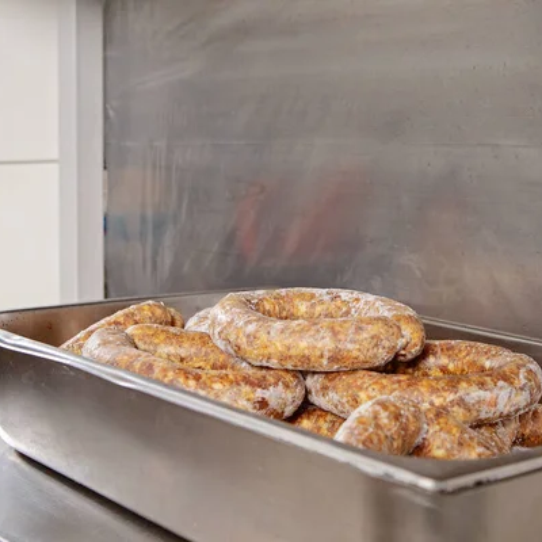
**Question:** Length of the sausage at (x=313, y=329)? [cm] Return JSON.
**Answer:** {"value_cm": 19.0}

